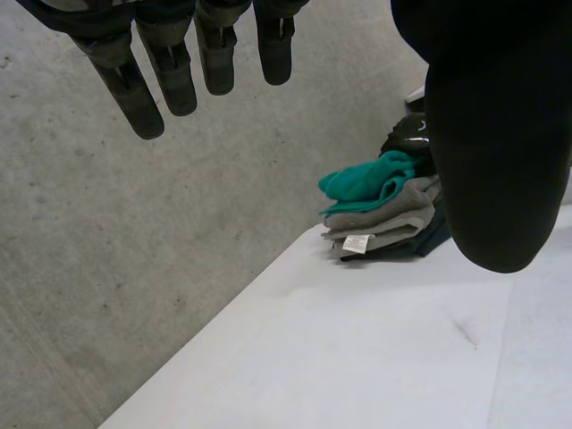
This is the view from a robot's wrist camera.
Question: what is distance of the point at 204,296 to the camera
Options: 73cm | 116cm
Answer: 73cm

Question: Compare the depth of the point at 12,250 and the point at 399,52; which is closer to the camera?
Options: the point at 12,250 | the point at 399,52
Answer: the point at 12,250

Question: Estimate the true distance between the teal towel located at 371,179 and the point at 399,52.
Options: 287cm | 143cm | 71cm | 576cm
Answer: 143cm

Question: Looking at this photo, what's the depth of the teal towel located at 371,179?
Options: 33cm | 59cm
Answer: 59cm

Question: What distance separates the point at 323,97 from the camera?
Options: 58cm | 117cm | 240cm
Answer: 117cm

